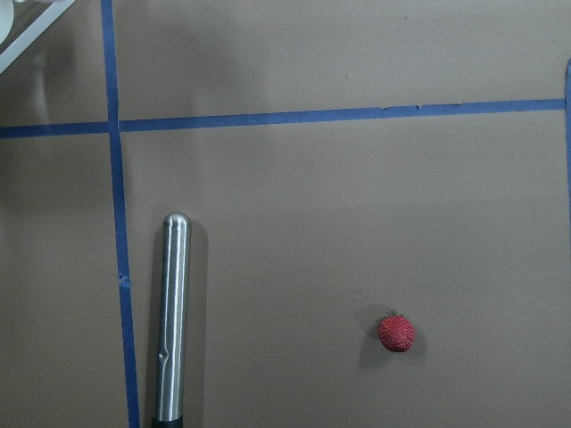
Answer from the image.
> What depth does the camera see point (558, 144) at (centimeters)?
approximately 36.1 cm
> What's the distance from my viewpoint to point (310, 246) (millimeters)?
approximately 363 mm
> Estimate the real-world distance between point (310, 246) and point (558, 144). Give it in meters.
approximately 0.233 m
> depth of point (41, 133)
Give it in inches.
approximately 14.1 in
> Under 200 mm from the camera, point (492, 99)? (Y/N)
N
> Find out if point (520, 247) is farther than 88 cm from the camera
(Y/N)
N
